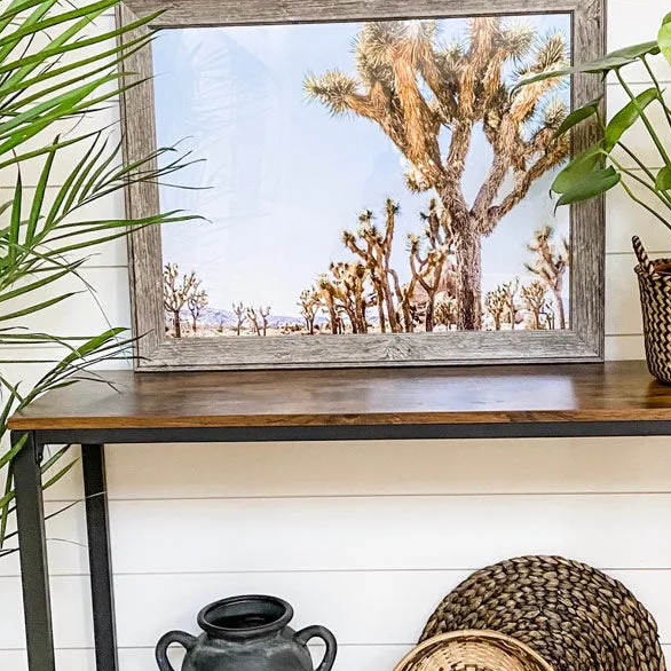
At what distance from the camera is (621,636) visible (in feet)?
6.41

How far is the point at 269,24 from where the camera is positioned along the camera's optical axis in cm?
192

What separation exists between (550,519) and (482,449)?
0.53ft

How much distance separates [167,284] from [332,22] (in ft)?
1.54

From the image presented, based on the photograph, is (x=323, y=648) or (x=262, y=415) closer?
(x=262, y=415)

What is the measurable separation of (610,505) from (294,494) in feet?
1.67

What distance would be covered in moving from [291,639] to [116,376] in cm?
48

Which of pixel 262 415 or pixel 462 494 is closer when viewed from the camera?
pixel 262 415

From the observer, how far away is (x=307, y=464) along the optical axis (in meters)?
2.01

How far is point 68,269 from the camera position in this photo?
1.61 metres

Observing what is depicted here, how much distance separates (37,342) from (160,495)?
1.03 ft

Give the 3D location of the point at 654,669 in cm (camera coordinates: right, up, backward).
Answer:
(50, -53, -196)

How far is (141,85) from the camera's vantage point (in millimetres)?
1943

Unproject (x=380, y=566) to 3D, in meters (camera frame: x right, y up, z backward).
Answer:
(0.07, -0.38, -2.03)

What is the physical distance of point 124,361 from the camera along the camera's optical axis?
199 cm

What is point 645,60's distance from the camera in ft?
6.08

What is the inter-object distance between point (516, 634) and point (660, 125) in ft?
2.65

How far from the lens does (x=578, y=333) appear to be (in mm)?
1923

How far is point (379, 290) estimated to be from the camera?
1.95m

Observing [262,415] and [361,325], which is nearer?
[262,415]

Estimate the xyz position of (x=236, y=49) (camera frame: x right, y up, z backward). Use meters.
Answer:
(-0.15, 0.43, -1.93)
